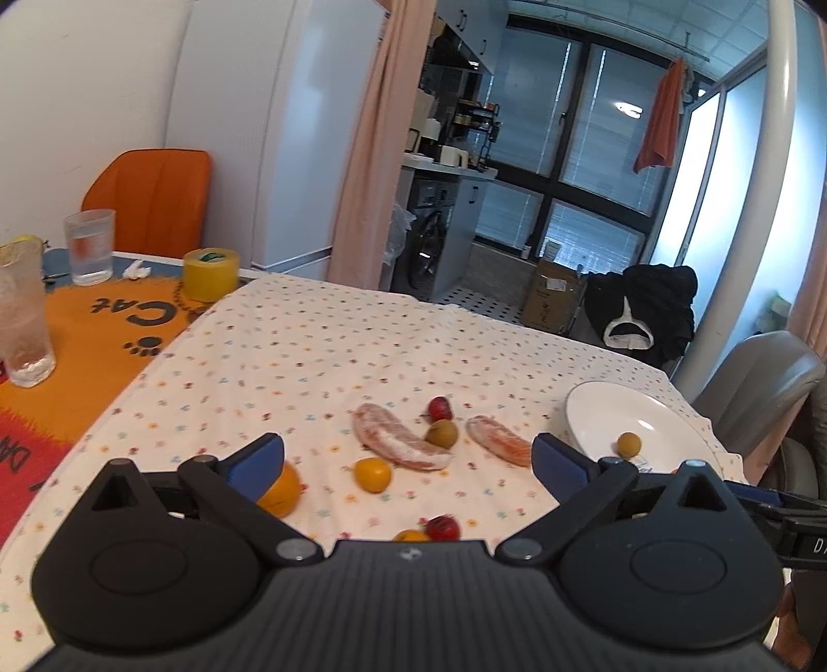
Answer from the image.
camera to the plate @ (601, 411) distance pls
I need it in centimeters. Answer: around 39.3 cm
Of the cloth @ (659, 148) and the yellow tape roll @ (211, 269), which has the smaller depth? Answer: the yellow tape roll
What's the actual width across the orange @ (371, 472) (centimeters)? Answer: around 2.7 cm
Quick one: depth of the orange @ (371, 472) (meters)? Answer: around 0.259 m
